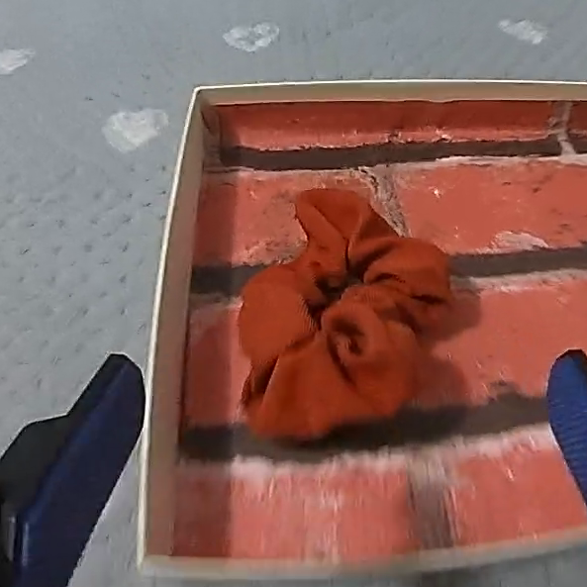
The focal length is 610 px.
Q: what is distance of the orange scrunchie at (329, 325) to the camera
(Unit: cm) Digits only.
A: 21.0
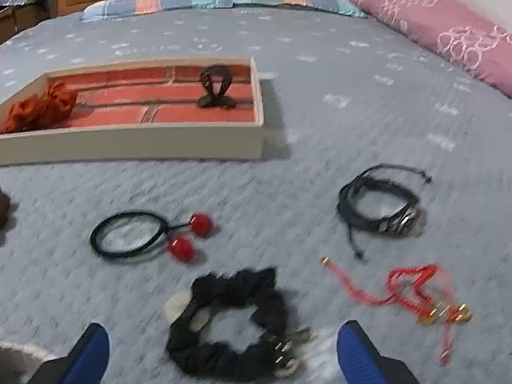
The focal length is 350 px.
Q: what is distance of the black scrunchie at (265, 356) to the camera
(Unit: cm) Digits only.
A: 14.9
